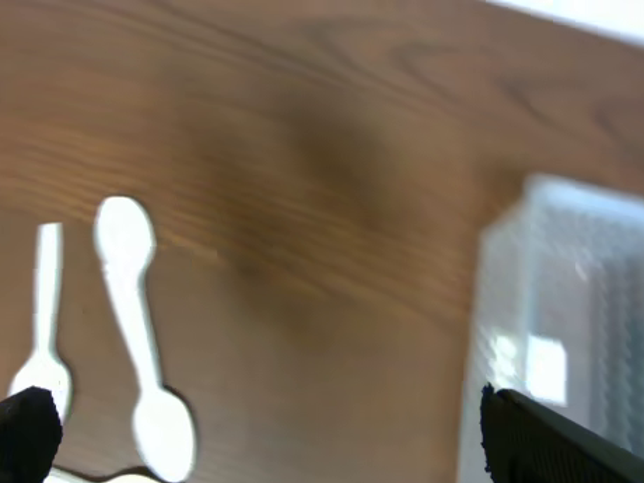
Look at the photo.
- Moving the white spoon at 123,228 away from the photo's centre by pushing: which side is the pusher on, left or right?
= right
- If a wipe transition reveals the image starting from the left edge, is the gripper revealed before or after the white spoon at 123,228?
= after
